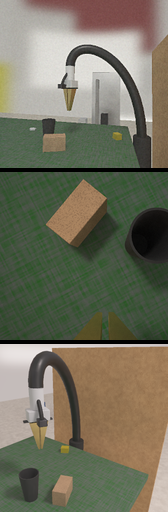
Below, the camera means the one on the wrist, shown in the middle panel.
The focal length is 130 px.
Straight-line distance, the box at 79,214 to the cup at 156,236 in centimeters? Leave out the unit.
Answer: 13.0
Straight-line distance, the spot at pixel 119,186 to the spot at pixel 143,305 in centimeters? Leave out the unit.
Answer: 24.5
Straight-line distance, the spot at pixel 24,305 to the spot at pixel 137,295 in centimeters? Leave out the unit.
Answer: 22.5
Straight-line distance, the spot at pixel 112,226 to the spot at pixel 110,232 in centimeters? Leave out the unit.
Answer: 1.3
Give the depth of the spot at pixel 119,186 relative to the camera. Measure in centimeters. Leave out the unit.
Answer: 25.5
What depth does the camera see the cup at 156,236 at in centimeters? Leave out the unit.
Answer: 20.1
